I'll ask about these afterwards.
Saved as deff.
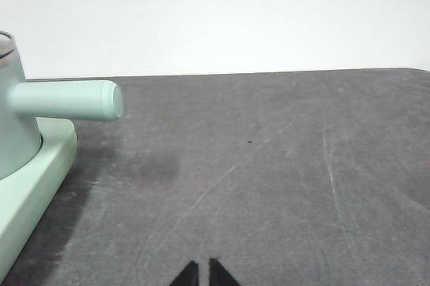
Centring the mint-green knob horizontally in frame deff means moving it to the right.
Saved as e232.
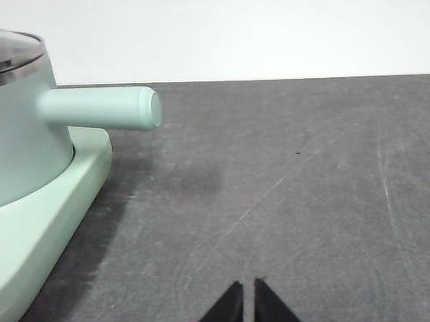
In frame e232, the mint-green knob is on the left.
